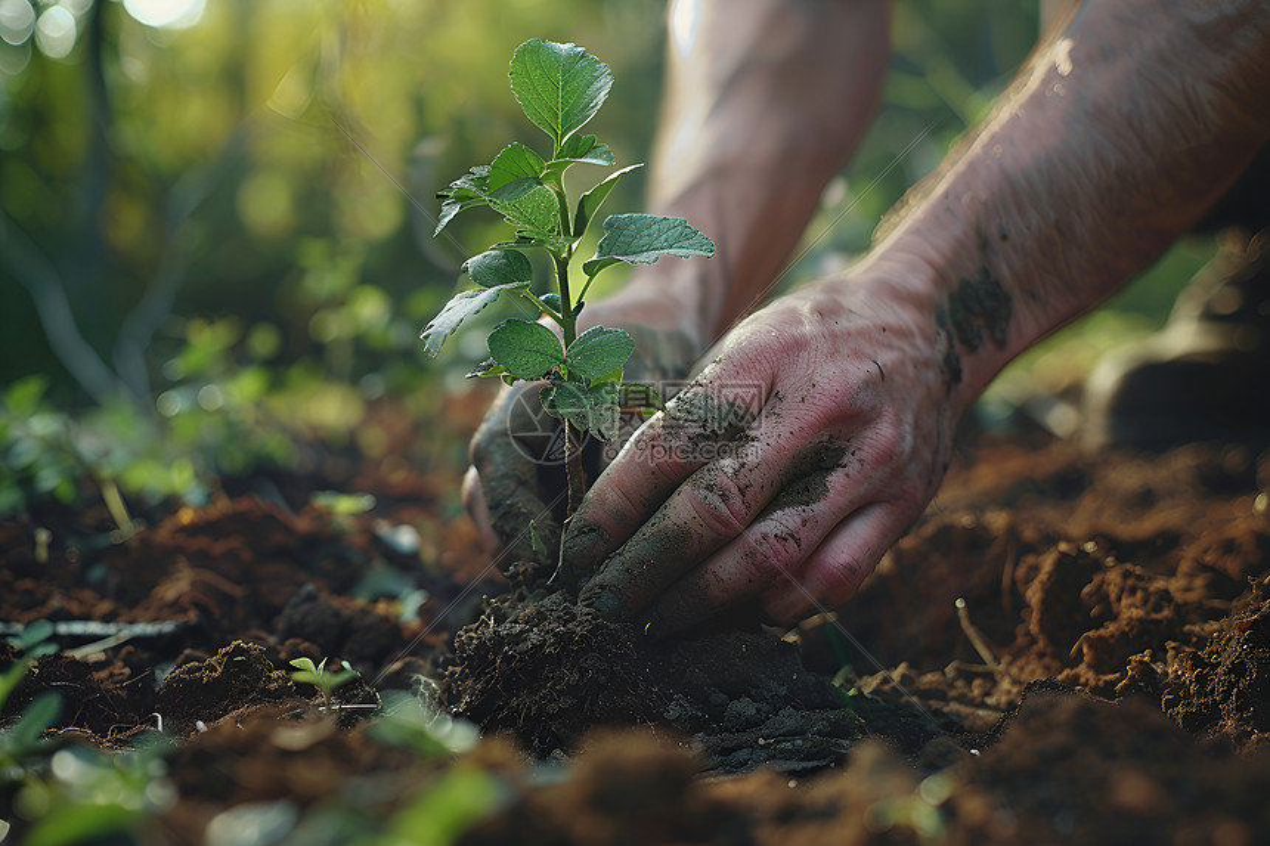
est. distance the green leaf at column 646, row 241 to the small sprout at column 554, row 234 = 4.0 centimeters.
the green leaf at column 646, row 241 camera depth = 42.2 centimeters.
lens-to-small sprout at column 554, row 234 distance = 43.2 centimeters.
